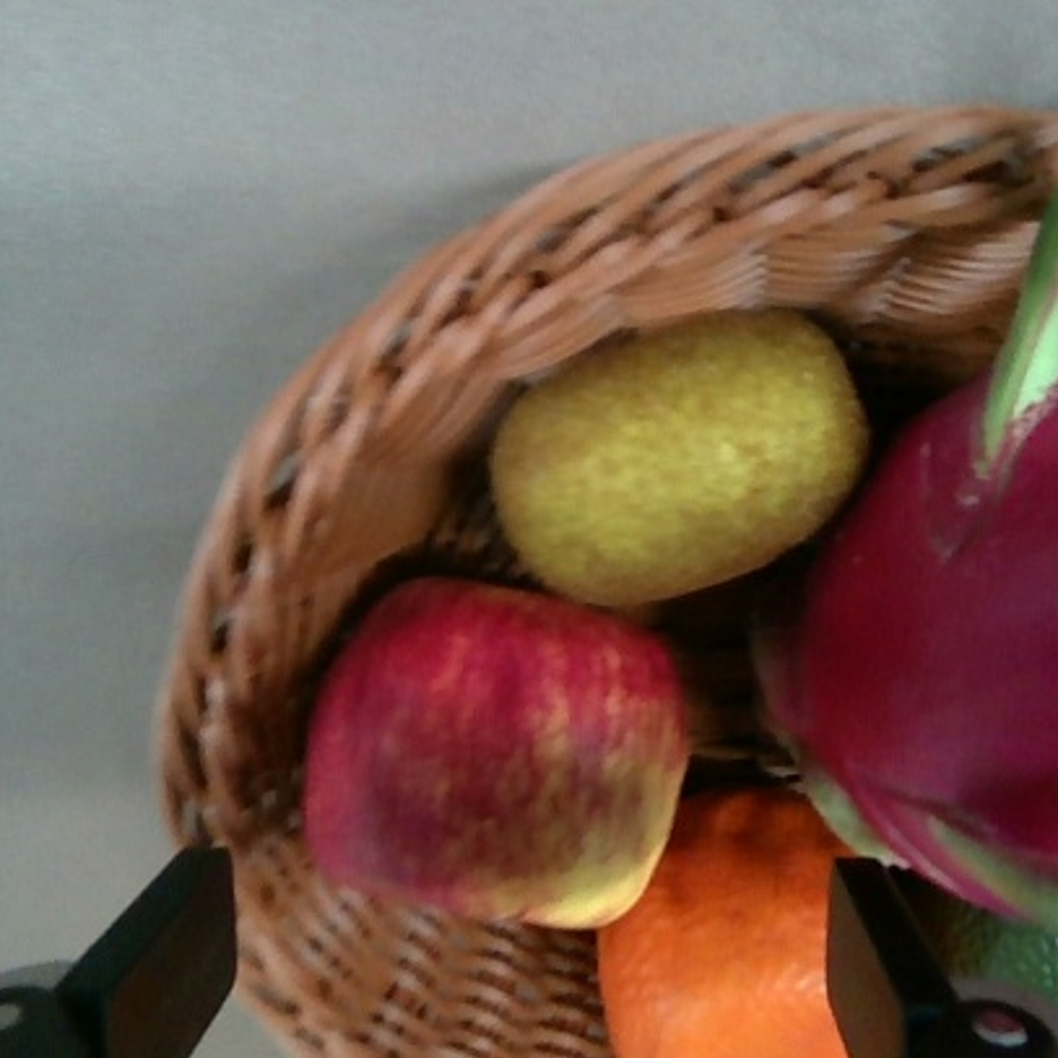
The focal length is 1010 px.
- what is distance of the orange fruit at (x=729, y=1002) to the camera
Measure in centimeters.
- It's roughly 19.5 centimeters from the lens.
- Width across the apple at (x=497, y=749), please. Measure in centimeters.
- It's about 6.7 centimeters across.
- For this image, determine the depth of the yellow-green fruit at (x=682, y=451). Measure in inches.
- I'd say 6.2 inches.
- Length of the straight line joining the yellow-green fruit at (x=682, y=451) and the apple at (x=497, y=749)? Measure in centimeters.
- About 5.7 centimeters apart.
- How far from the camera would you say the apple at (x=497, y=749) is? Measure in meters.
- 0.166 meters, roughly.
